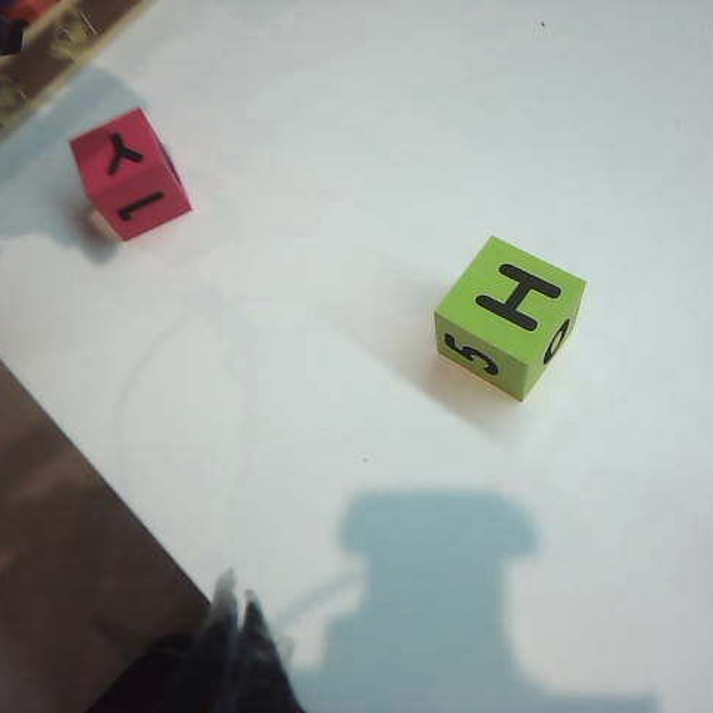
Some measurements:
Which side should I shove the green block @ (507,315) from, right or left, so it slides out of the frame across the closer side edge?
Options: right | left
left
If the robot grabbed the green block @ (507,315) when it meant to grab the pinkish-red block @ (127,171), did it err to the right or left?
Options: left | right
right
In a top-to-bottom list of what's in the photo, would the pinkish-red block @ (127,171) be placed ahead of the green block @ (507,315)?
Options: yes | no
yes
